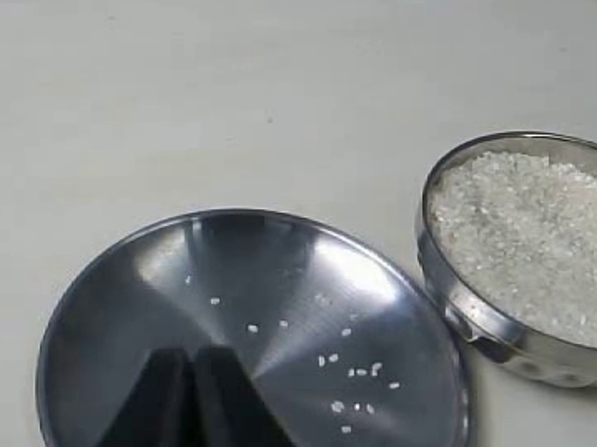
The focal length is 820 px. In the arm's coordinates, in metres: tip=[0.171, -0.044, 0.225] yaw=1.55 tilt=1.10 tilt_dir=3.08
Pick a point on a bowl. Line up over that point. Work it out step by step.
Bowl: pixel (559, 354)
Going straight down, the gripper lands: below the image
Error right in the image ≈ 0.176 m
Error up in the image ≈ 0.132 m
Image right, in the arm's axes = (cos(yaw), sin(yaw)) = (cos(1.55), sin(1.55)) = (0.021, 1.000)
Image up, in the arm's axes = (-sin(yaw), cos(yaw)) = (-1.000, 0.021)
Move = error right × image right + error up × image up = 0.176 × (0.021, 1.000) + 0.132 × (-1.000, 0.021) = (-0.128, 0.179) m
Goal = tip + move = (0.171, -0.044) + (-0.128, 0.179) = (0.043, 0.135) m
Distance to move = √((-0.128)² + 0.179²) = 0.220 m
Lined up already (within 0.02 m)? 0.220 ≥ 0.02, so no
